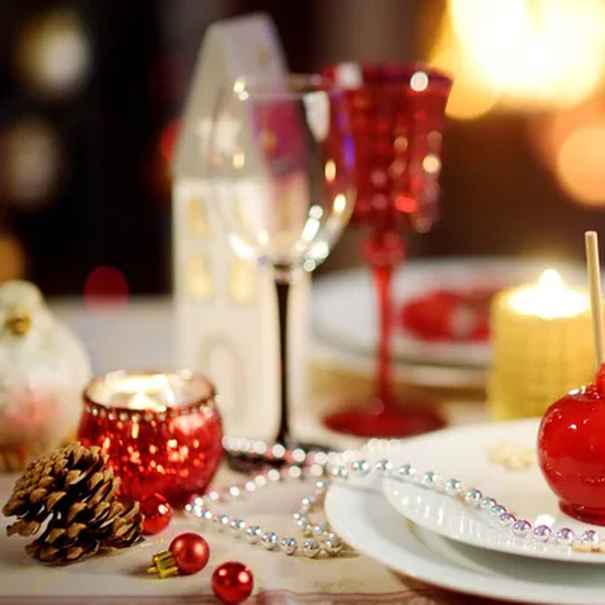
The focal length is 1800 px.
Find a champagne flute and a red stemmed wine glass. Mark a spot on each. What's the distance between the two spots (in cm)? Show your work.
Champagne flute: pixel (283, 185), depth: about 100.8 cm
Red stemmed wine glass: pixel (390, 209), depth: about 106.9 cm
Gap across the image: about 5.9 cm
Depth gap = 106.9 - 100.8 = 6.1 cm
Straight-line distance = sqrt(gap across the image^2 + depth gap^2) = sqrt(5.9^2 + 6.1^2) = 8.5 cm
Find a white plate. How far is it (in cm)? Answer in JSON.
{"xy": [539, 504], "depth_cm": 89.6}
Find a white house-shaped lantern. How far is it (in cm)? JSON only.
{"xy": [209, 260], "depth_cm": 108.5}
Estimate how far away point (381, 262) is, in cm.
109.5
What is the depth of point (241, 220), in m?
1.012
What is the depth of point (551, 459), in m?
0.869
